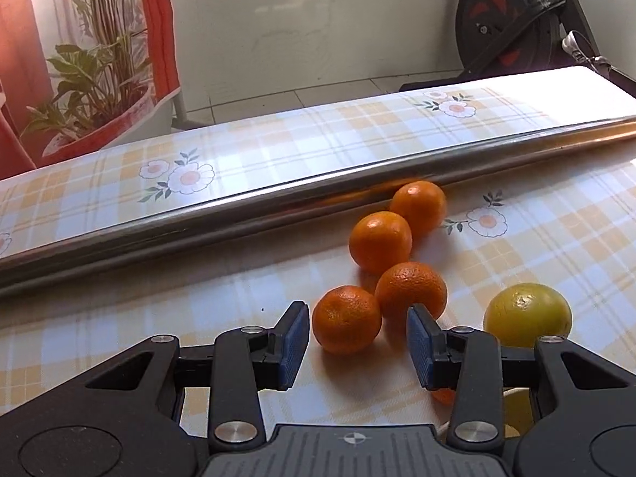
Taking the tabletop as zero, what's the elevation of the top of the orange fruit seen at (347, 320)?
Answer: 0.029 m
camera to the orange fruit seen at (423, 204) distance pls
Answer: 0.255 m
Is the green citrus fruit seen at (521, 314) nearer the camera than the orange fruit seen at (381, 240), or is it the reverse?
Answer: the green citrus fruit
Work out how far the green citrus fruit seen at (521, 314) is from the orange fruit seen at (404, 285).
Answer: 0.061 m
